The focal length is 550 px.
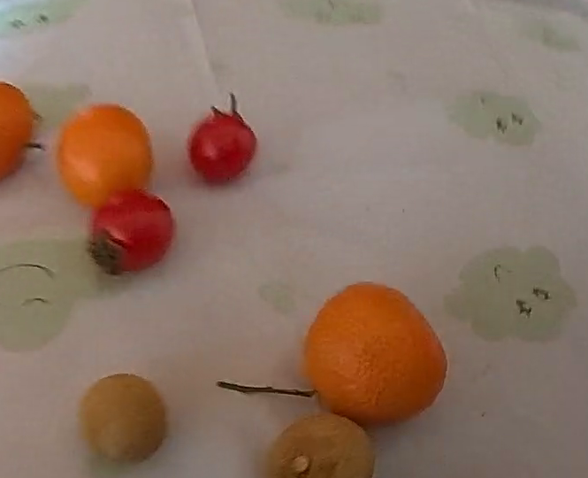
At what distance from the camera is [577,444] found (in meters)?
0.163

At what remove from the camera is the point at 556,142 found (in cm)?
28.1

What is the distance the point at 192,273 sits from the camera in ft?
0.594

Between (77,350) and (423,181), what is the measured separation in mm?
156

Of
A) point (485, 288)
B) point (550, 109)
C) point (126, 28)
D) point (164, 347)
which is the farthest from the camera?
point (550, 109)

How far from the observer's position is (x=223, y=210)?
0.201 metres

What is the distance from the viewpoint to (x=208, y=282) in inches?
7.08

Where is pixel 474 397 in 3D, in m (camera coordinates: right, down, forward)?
(0.060, 0.051, 0.169)

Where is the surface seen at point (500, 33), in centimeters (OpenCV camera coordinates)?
(14.5, -15.7, 35.8)

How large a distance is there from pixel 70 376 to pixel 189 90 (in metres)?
0.146

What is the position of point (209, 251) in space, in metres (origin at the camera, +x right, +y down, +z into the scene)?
(-0.029, 0.004, 0.188)

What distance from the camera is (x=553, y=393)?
0.175 m

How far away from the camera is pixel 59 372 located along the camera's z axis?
0.494 feet

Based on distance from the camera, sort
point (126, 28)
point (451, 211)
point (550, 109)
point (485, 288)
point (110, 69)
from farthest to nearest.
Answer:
point (550, 109), point (126, 28), point (110, 69), point (451, 211), point (485, 288)

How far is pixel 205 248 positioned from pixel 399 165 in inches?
3.79

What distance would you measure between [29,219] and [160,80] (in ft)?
0.318

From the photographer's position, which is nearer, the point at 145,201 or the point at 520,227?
the point at 145,201

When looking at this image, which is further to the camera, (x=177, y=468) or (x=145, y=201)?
(x=145, y=201)

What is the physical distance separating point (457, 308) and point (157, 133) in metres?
0.140

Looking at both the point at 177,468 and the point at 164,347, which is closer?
the point at 177,468

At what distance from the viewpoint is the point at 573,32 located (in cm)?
40.6

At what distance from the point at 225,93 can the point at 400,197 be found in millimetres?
94

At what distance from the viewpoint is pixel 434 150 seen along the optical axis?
0.248m
